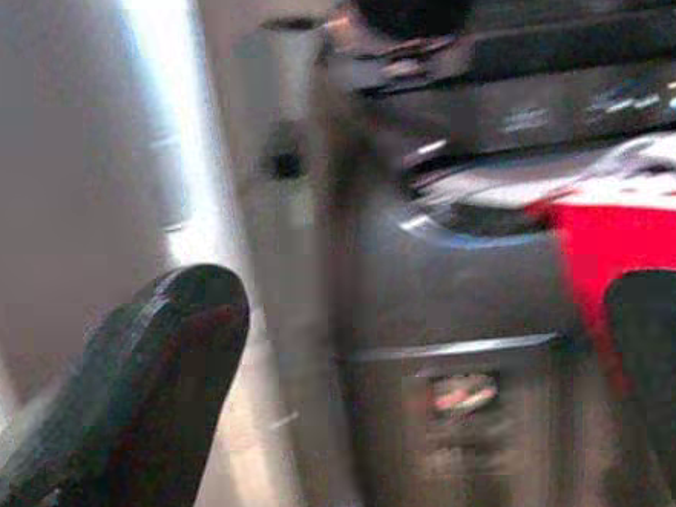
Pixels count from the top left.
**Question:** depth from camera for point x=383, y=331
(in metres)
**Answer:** About 0.314 m.

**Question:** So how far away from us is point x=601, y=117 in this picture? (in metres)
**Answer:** I'd say 0.628 m.

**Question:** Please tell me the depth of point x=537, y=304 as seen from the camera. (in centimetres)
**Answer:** That's 30.3 cm.

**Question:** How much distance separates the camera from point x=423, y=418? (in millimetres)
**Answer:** 331 mm, roughly.

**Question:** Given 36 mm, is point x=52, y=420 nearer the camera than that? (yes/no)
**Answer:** no

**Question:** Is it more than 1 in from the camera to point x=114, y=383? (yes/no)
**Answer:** yes

